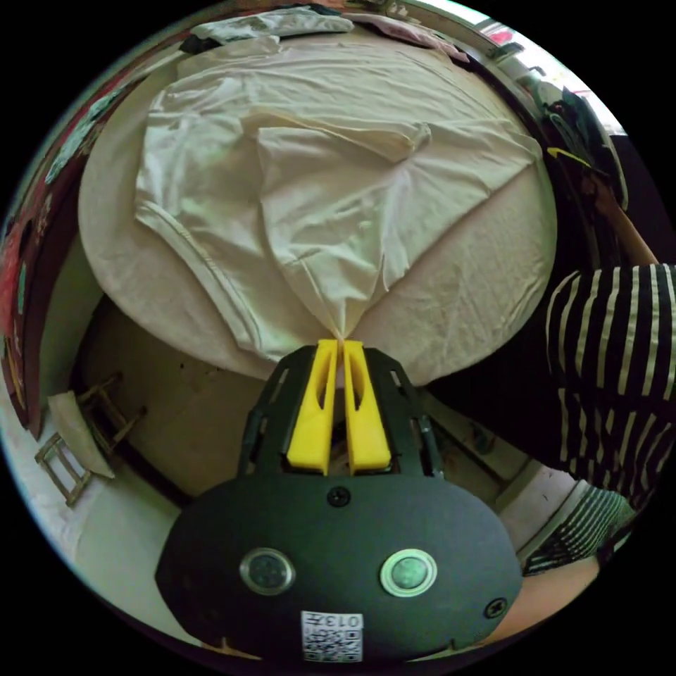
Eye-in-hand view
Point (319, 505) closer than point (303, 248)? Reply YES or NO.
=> YES
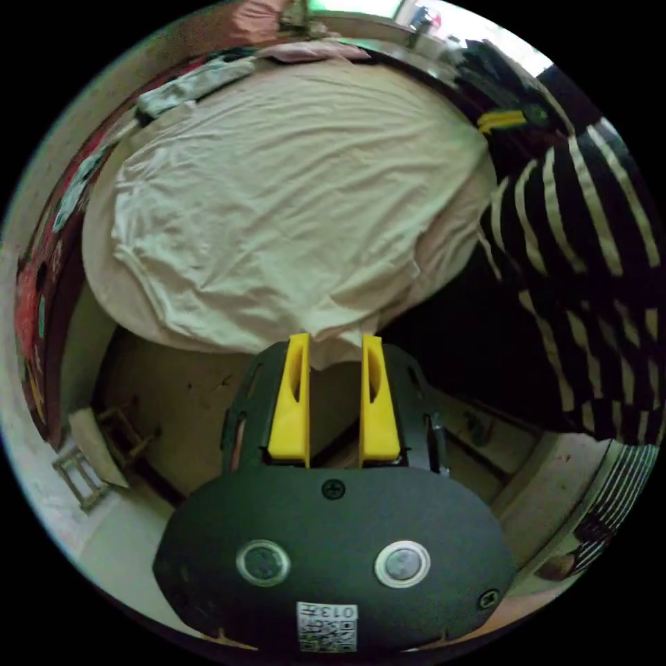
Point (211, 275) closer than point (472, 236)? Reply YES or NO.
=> YES
